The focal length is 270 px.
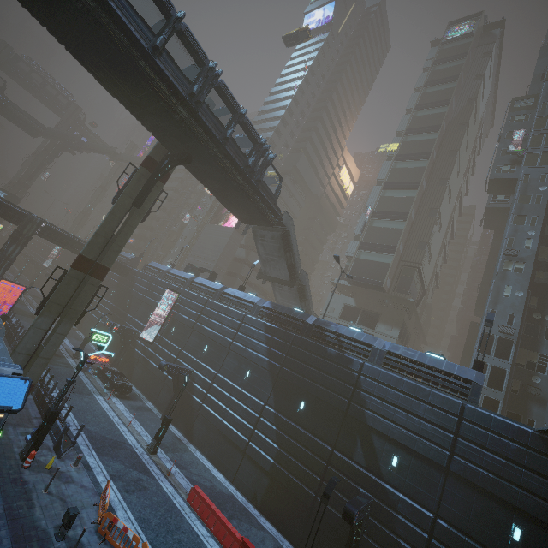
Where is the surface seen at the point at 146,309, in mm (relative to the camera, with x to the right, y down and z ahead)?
(-16677, 4661, 35938)

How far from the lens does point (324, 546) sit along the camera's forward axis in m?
16.0

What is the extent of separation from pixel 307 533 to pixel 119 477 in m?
11.7

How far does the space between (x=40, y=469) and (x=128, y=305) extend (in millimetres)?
27259

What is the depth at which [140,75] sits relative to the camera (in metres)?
15.1

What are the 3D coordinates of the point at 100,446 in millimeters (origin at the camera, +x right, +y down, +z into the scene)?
(-11054, 11000, 17469)

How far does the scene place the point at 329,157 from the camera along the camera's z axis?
65.6 metres

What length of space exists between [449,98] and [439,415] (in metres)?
54.1

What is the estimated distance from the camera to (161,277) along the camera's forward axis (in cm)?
3797

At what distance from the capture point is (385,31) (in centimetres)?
7444

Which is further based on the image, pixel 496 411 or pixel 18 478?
pixel 496 411

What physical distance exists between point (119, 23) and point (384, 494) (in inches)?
1128

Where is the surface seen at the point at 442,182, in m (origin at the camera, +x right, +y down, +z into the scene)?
(27.34, -14.82, 44.53)

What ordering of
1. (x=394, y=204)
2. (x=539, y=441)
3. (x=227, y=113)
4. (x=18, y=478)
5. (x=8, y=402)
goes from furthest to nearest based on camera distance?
(x=394, y=204)
(x=227, y=113)
(x=539, y=441)
(x=18, y=478)
(x=8, y=402)

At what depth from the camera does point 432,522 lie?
1419cm

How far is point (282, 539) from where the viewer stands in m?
16.9

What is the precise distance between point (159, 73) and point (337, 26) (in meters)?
71.2

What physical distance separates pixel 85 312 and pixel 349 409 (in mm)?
20138

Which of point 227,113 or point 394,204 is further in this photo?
point 394,204

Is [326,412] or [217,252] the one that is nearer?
[326,412]

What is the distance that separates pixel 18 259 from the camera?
79.8m

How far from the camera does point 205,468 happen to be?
2066 centimetres

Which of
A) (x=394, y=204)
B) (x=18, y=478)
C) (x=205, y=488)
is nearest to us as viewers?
(x=18, y=478)
